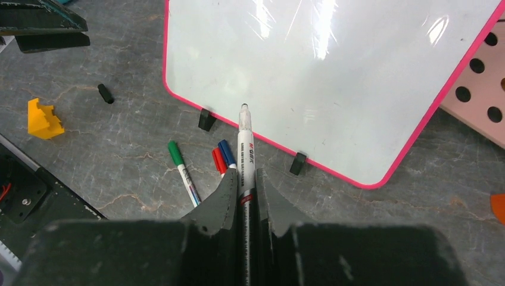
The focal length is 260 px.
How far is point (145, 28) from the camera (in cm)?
49.1
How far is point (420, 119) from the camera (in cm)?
25.9
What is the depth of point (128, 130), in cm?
42.6
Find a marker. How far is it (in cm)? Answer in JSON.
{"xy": [172, 145], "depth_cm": 39.3}
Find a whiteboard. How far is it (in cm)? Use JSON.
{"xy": [340, 68], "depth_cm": 27.3}
